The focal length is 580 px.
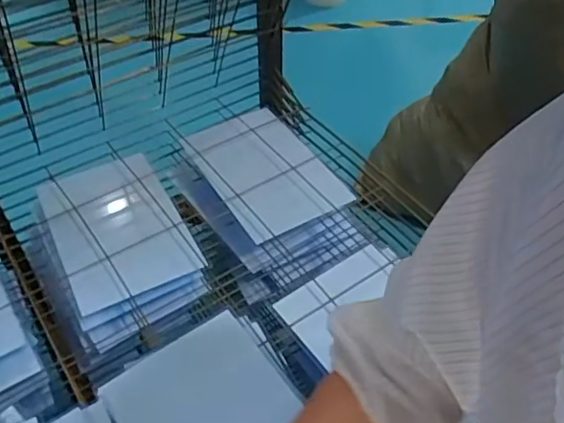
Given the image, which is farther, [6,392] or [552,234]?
[6,392]

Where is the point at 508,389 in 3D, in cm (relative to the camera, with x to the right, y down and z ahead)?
(10.5, 8.2, 26.8)

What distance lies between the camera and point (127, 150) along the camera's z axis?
3.136 feet

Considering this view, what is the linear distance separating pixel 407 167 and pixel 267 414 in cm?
92.8

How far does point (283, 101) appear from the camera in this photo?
1048 millimetres

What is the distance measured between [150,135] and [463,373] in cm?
77.1

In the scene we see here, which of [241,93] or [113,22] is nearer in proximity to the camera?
[113,22]

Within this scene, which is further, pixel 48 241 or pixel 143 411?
pixel 48 241

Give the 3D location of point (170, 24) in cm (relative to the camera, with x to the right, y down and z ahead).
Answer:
(-16.4, -27.7, 85.1)

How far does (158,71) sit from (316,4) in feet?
4.927

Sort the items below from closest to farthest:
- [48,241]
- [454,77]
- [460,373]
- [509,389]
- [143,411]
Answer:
1. [509,389]
2. [460,373]
3. [143,411]
4. [48,241]
5. [454,77]

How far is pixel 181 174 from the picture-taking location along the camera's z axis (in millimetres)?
985

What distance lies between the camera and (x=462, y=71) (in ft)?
4.287

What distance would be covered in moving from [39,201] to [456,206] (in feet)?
2.509

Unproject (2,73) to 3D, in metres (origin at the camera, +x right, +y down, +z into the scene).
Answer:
(-0.368, -0.182, 0.755)

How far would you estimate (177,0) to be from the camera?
832 millimetres

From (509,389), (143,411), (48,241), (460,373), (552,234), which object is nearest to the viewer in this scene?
(552,234)

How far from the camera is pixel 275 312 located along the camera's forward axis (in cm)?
72.4

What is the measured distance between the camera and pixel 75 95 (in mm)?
841

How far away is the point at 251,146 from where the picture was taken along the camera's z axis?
0.931 m

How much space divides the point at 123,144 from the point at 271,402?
0.498m

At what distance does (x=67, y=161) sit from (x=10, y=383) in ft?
1.175

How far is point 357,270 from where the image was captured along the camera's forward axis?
760 mm
